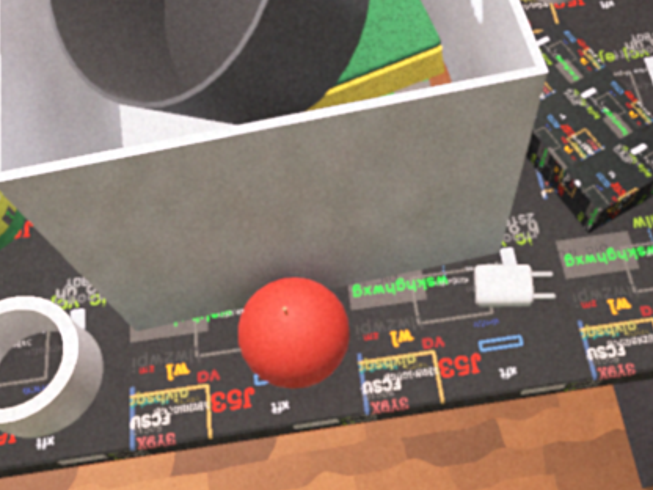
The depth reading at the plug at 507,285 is 21.7 in.
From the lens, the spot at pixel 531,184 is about 24.0 in away.
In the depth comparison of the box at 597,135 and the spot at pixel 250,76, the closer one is the spot at pixel 250,76.
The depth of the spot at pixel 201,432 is 21.3 in.
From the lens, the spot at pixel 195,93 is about 15.3 in away.
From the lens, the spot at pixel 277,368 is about 19.6 in away.
